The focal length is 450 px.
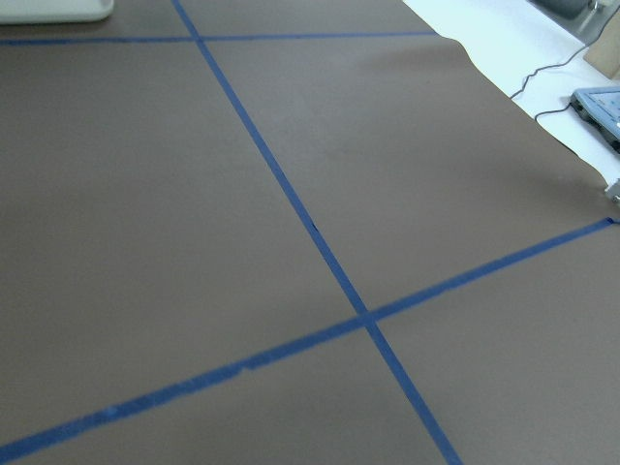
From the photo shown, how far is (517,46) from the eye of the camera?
1.05 metres

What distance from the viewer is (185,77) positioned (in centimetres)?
48.9

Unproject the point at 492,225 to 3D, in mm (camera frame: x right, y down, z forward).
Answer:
(184, -6, 454)

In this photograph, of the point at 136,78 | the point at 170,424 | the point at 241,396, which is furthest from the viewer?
the point at 136,78

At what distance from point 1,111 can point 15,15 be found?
0.16 meters

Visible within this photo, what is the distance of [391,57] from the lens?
63.3 centimetres

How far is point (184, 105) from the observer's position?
1.505ft

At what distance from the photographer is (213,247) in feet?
1.17

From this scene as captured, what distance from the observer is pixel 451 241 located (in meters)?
0.42

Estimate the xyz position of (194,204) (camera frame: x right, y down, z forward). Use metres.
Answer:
(-0.099, -0.022, 0.378)

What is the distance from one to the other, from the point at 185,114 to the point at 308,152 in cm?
12.9

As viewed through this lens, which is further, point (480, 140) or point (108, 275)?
point (480, 140)

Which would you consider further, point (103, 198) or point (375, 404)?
point (103, 198)

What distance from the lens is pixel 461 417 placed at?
1.028 ft

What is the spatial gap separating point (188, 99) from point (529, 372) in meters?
0.41

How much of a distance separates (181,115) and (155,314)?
222mm

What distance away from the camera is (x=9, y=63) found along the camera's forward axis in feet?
1.43

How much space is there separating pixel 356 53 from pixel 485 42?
563 mm

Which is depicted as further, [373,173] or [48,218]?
[373,173]

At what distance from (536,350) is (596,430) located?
6.8 centimetres

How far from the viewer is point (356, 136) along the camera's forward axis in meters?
0.50

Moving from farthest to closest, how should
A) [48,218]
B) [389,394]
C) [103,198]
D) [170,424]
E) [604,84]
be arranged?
1. [604,84]
2. [103,198]
3. [48,218]
4. [389,394]
5. [170,424]

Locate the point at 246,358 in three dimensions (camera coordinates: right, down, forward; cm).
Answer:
(-4.4, 8.7, 30.3)
